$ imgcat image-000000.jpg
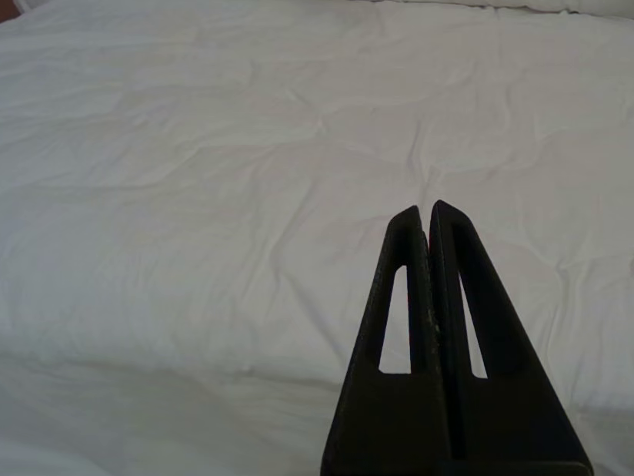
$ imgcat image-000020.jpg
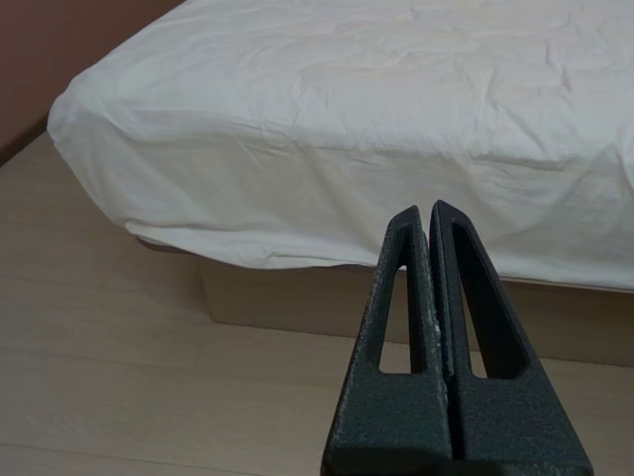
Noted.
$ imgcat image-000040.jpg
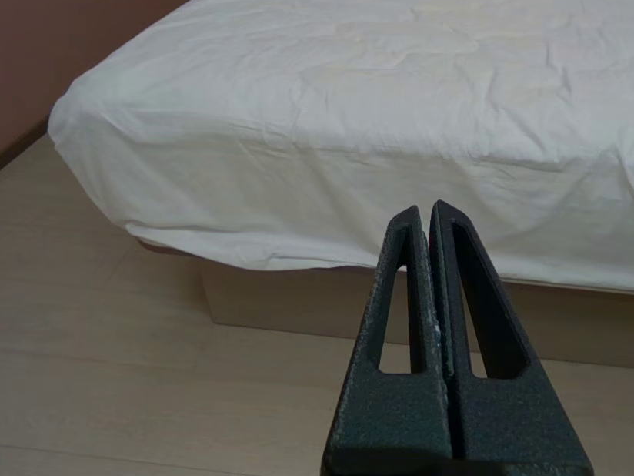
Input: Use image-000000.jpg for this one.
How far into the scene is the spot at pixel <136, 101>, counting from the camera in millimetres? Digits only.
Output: 745
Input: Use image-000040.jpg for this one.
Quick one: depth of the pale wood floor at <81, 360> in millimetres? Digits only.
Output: 1129
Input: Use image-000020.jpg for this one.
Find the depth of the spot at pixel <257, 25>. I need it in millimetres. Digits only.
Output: 1028
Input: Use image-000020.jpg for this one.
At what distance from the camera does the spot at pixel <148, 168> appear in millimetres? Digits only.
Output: 869
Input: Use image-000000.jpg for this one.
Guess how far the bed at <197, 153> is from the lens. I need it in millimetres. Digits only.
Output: 639
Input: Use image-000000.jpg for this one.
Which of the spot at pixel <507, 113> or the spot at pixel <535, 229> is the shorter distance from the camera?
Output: spot at pixel <535, 229>
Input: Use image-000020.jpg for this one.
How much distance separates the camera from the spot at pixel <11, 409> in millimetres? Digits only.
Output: 1055
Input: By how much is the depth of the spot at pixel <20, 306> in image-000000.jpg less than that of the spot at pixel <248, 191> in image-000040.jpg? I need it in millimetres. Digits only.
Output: 369
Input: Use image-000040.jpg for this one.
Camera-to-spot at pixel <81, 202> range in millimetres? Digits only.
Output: 1538
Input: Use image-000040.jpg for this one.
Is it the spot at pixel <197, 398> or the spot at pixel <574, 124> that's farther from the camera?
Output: spot at pixel <197, 398>
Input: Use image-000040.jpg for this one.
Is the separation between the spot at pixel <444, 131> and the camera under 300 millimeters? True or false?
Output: False.
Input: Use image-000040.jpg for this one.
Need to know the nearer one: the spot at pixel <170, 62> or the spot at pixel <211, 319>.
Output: spot at pixel <170, 62>
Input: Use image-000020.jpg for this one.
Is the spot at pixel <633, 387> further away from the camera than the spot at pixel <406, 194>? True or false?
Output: True.
